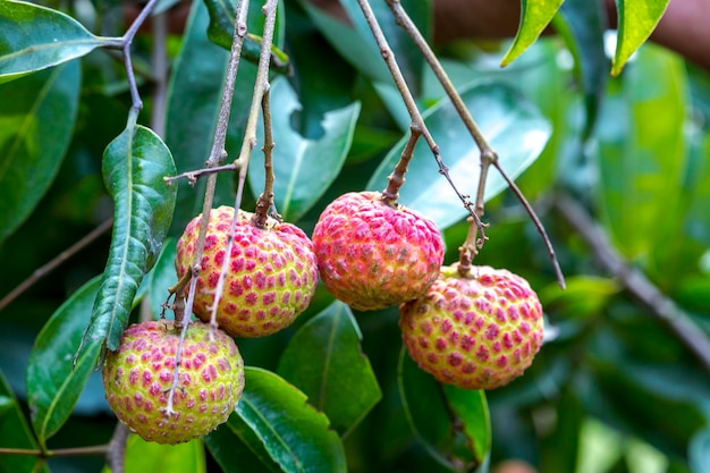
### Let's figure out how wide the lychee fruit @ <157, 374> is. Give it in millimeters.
31 mm.

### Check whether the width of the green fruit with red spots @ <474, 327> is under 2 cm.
Nope.

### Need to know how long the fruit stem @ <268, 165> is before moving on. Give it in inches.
1.3 in.

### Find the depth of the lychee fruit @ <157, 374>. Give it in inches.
11.5 in.

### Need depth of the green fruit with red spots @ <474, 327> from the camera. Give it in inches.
13.3 in.

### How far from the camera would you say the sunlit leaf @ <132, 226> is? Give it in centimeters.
29.8 cm.

